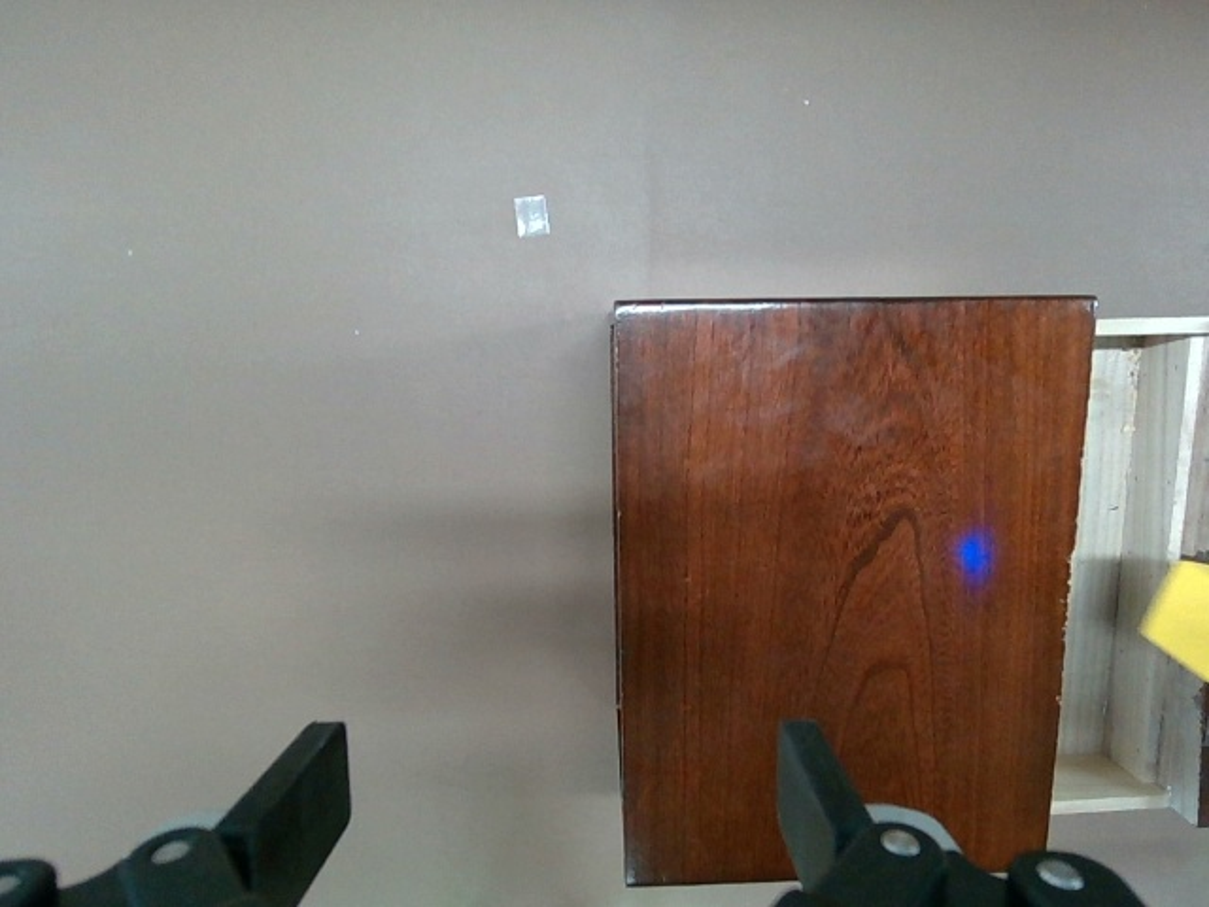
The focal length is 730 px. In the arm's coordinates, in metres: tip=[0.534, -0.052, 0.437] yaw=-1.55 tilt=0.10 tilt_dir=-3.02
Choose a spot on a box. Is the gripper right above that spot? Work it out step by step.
Box: at (851, 567)
Where the gripper would land: (591, 435)
Error right in the picture ≈ 0.145 m
Error up in the picture ≈ -0.045 m
Picture right, in the arm's axes = (cos(yaw), sin(yaw)) = (cos(-1.55), sin(-1.55)) = (0.021, -1.000)
Picture up, in the arm's axes = (-sin(yaw), cos(yaw)) = (1.000, 0.021)
Move = error right × picture right + error up × picture up = 0.145 × (0.021, -1.000) + (-0.045) × (1.000, 0.021) = (-0.042, -0.146) m
Target = tip + move = (0.534, -0.052) + (-0.042, -0.146) = (0.492, -0.198) m
Length of the move = √((-0.042)² + (-0.146)²) = 0.152 m
Lined up (within 0.02 m)? 0.152 ≥ 0.02, so no
